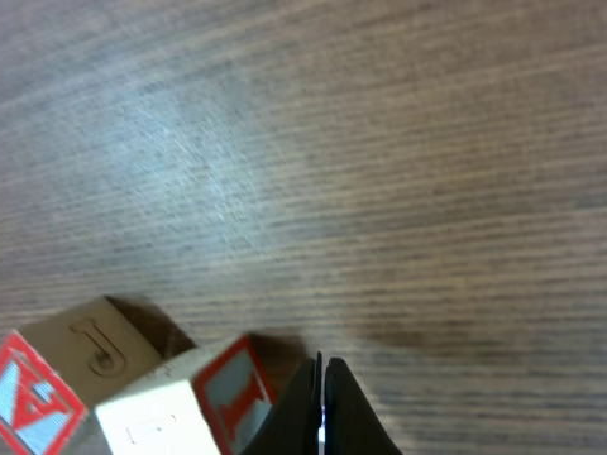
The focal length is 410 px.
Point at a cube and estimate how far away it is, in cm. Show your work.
Location: (68, 359)
Edges: (18, 328), (92, 408)
Size in pixels = √((92 − 18)² + (408 − 328)²) = 109 px
Real size ≈ 2.8 cm
Distance from the camera = focal length × real size ÷ size in pixels = 410 × 2.8 ÷ 109 = 10.5 cm
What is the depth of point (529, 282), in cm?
9.8
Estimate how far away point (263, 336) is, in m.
0.12
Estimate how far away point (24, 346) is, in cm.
10.3
